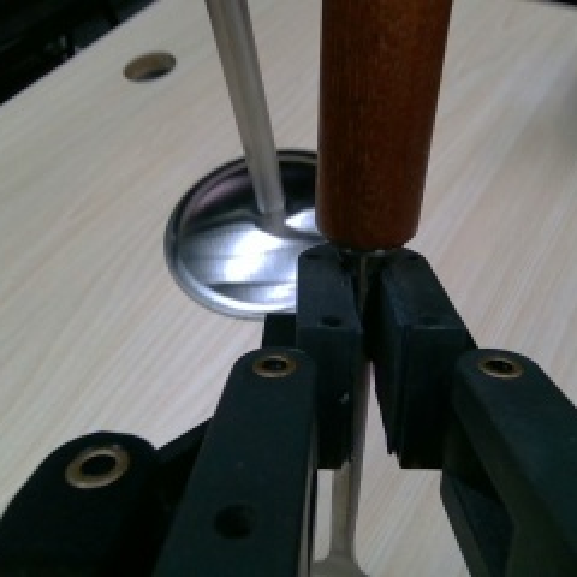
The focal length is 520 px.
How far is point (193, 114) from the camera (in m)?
0.43
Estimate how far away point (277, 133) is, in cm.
40.7
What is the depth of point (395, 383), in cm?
8.4
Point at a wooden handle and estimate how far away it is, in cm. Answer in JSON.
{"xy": [383, 34], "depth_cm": 7.7}
